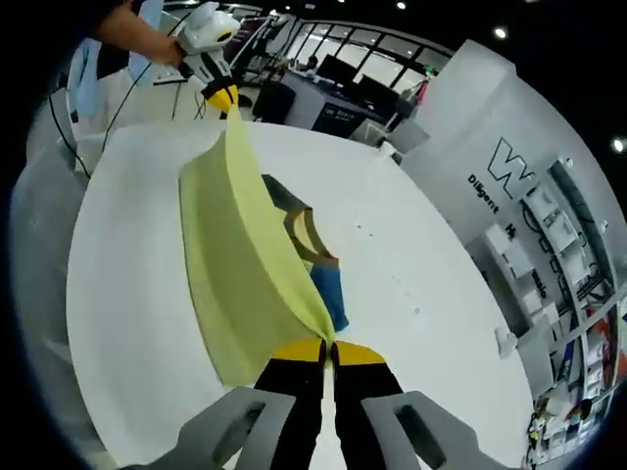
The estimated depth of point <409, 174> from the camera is 2398 mm.
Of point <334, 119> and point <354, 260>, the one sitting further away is point <334, 119>.
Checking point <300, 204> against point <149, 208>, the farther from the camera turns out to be point <300, 204>.
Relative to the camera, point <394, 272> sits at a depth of 432 mm.
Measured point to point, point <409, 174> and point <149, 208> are 2680 mm apart.
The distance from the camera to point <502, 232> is 1351 mm.
